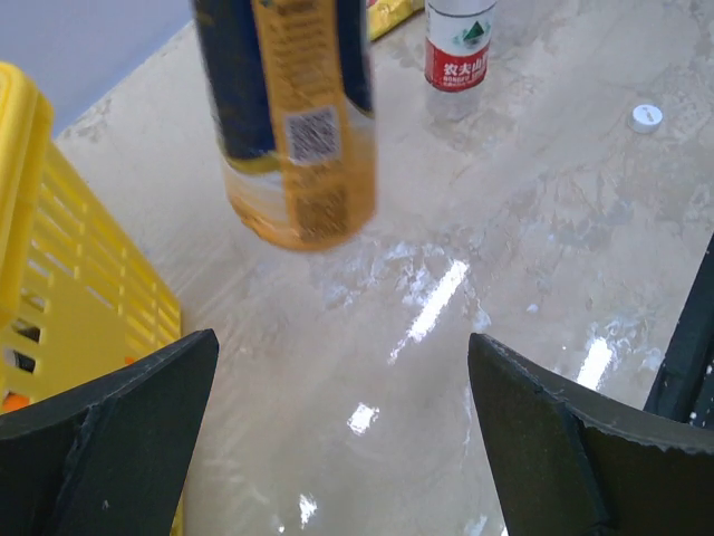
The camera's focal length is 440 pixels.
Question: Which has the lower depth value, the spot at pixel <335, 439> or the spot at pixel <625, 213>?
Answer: spot at pixel <335, 439>

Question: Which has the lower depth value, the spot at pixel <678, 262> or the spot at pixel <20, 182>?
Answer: spot at pixel <20, 182>

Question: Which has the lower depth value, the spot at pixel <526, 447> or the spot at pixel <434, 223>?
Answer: spot at pixel <526, 447>

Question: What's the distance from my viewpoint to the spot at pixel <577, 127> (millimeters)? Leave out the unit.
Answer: 468

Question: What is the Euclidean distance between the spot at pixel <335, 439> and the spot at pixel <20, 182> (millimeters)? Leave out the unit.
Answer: 271

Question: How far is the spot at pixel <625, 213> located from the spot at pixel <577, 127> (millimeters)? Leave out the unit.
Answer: 114

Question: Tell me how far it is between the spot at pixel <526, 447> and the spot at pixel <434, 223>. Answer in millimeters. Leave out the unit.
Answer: 349

